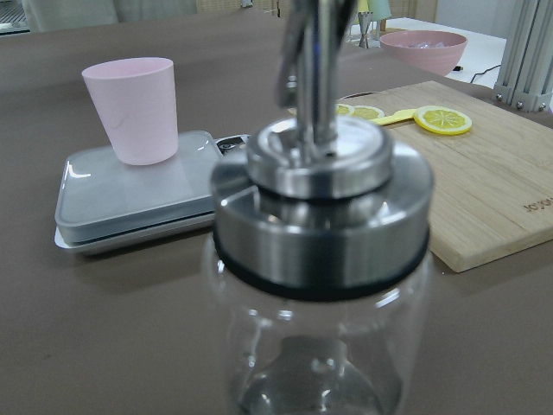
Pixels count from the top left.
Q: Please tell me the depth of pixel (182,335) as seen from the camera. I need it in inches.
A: 10 in.
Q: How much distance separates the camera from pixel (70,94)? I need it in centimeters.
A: 70 cm.
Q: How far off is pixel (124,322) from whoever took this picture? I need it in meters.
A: 0.27 m.
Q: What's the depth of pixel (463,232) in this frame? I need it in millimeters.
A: 302 mm.
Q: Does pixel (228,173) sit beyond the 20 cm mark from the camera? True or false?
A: False.
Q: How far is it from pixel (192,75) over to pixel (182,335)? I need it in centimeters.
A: 61 cm.
